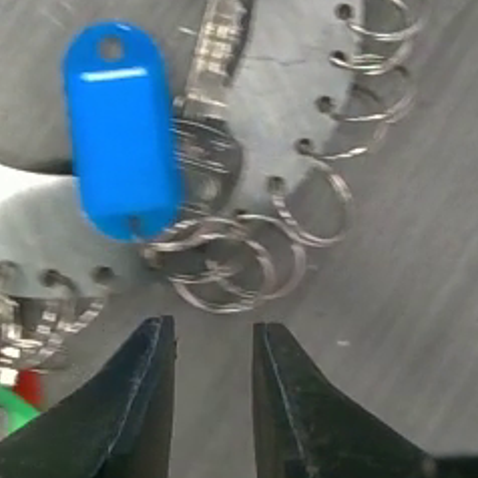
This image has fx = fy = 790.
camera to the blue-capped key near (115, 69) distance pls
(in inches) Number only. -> 6.8
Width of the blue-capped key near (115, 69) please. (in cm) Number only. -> 2.2
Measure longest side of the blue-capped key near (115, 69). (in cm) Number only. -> 4.8
